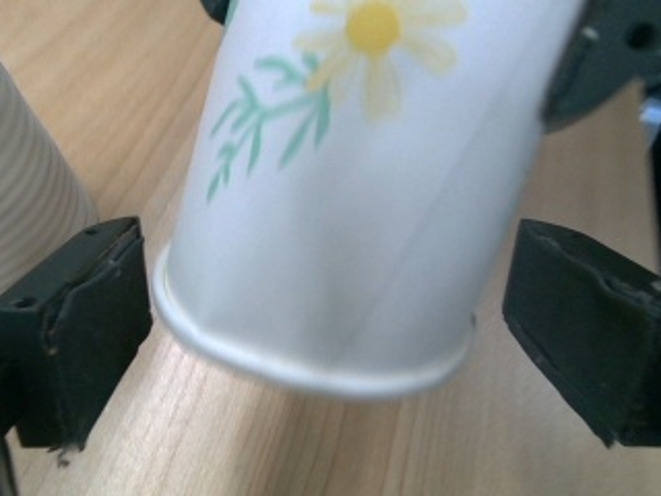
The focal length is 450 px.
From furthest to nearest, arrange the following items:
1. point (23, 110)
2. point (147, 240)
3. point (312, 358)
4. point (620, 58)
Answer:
point (147, 240), point (23, 110), point (312, 358), point (620, 58)

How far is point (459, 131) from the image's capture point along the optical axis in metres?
0.071

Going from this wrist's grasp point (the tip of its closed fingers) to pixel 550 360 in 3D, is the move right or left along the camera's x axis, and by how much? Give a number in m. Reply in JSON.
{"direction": "right", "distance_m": 0.042}

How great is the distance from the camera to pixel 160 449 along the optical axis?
14.2 cm

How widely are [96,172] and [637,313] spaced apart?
202 mm

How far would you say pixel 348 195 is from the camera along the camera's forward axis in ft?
0.246

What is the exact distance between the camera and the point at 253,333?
0.287ft

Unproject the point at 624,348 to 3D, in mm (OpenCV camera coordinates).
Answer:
(46, 16, 74)

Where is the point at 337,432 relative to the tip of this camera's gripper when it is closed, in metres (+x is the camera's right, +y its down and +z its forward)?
(0.001, 0.054, 0.034)

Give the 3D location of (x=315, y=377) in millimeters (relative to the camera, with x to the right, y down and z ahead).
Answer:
(-3, 25, 88)

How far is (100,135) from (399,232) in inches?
7.29

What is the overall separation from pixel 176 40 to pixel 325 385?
0.746ft

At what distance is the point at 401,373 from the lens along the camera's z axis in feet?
0.296

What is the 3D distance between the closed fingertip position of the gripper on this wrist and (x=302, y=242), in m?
0.037

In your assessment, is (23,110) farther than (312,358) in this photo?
Yes

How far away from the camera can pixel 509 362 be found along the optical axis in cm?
16.4

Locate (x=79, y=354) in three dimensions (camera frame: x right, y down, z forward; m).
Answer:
(-0.041, 0.017, 0.070)

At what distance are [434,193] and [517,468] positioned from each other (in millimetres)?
115

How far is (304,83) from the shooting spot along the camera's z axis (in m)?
0.070

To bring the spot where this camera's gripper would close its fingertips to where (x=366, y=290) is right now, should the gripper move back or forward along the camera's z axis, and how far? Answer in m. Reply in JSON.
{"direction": "back", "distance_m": 0.032}

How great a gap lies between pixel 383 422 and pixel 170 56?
0.211m

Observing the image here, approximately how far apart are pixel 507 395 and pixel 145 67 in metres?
0.229

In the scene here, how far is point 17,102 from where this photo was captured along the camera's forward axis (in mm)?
130

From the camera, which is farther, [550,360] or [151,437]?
[151,437]

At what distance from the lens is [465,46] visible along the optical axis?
2.60 inches

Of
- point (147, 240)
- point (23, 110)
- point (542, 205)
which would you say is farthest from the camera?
point (542, 205)

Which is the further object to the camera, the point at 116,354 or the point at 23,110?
the point at 23,110
